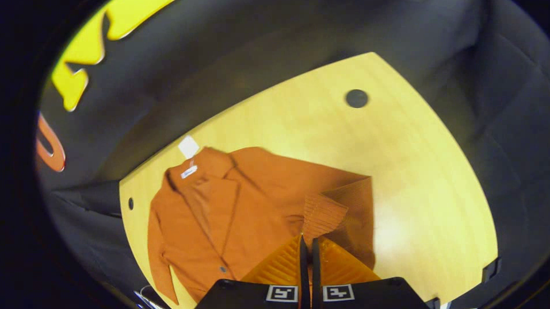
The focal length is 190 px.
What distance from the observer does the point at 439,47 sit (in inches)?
6.22

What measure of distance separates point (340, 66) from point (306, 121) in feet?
0.444

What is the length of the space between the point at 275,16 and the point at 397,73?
21.1 centimetres

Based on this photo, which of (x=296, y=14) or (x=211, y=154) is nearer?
(x=296, y=14)

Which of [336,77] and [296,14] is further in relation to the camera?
[336,77]

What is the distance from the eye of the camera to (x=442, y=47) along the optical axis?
0.154 metres

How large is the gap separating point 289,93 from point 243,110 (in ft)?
0.263

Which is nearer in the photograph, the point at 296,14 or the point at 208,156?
the point at 296,14

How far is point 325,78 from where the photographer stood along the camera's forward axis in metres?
0.260

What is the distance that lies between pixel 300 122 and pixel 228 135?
11.4 centimetres

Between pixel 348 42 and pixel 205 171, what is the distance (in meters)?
0.321

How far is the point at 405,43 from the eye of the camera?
0.602ft

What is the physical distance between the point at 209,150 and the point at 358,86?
9.93 inches

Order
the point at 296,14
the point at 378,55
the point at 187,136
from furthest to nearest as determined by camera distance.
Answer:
the point at 187,136 → the point at 378,55 → the point at 296,14

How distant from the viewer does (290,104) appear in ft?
0.859

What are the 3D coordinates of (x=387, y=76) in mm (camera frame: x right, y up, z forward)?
(168, 140, 223)

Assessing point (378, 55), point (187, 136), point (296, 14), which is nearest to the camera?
point (296, 14)

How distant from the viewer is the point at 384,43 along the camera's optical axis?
0.663 feet

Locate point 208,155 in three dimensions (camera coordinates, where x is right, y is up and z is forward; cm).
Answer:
(-10.4, -0.2, 27.6)

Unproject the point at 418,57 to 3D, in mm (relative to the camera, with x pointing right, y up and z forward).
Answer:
(242, 199, 207)

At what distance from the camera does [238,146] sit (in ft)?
0.870

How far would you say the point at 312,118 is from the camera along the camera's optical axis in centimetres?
23.9

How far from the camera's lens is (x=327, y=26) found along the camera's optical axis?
0.193 m
